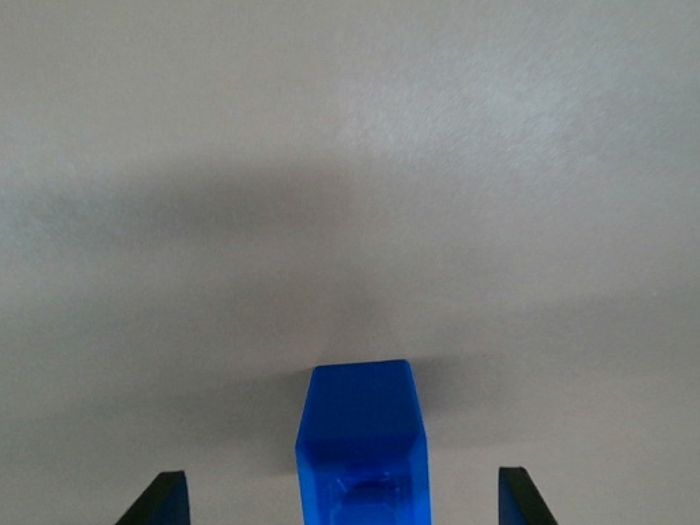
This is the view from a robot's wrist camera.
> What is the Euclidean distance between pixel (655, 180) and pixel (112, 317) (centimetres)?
26
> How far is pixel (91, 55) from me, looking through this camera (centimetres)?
23
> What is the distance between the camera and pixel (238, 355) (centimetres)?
25
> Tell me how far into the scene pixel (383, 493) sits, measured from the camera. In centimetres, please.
17
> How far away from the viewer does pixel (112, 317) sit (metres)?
0.25
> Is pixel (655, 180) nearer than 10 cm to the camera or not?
no
